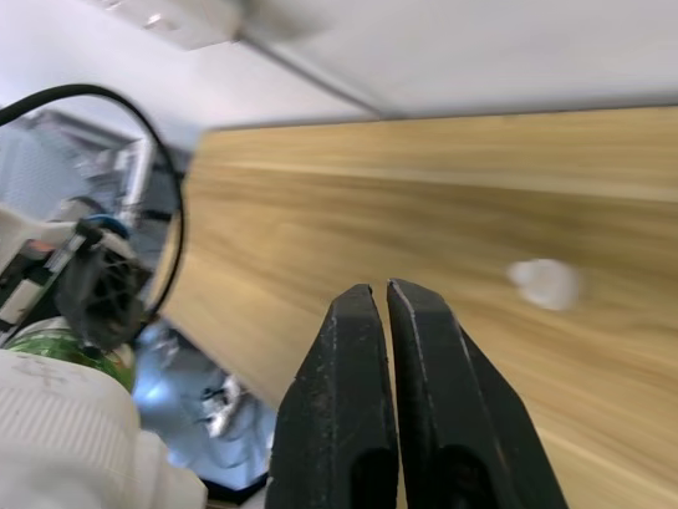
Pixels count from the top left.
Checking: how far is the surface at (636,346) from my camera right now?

10.5 in

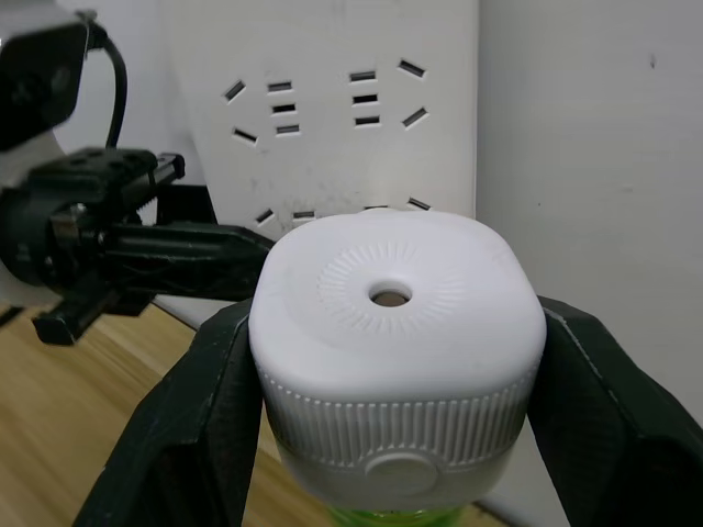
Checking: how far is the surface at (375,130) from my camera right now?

4.9 in

